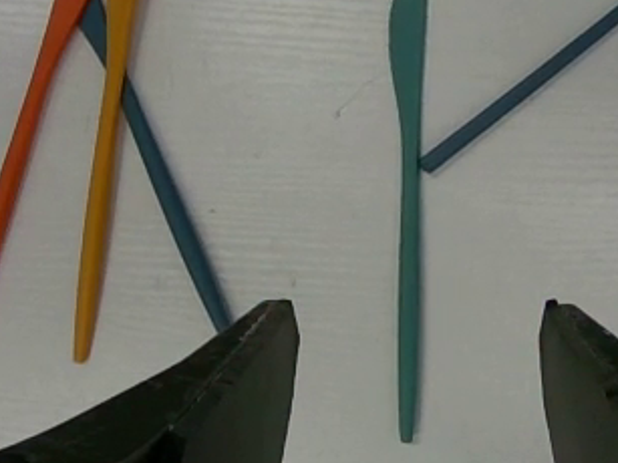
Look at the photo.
Between the surface at <37, 196> and the dark blue stick located at <616, 15>, the one more in the foreground is the dark blue stick located at <616, 15>.
Of the surface at <536, 55> and the surface at <548, 341>, the one farther from the camera is the surface at <536, 55>.
The distance from the camera to the surface at <9, 339> is 33.9 centimetres.
A straight line from the surface at <435, 162> to the surface at <357, 419> would be 10.5 centimetres long.
The vector from the teal knife located at <409, 91> to the surface at <9, 339> has a length of 19.0 centimetres.
From where the picture was taken, the teal knife located at <409, 91> is about 30.6 centimetres away.
In the real scene, the dark blue stick located at <616, 15> and the surface at <95, 160> are separated by 21.1 centimetres, point to point.
As far as I can tell, the surface at <435, 162> is 30.2 centimetres from the camera.
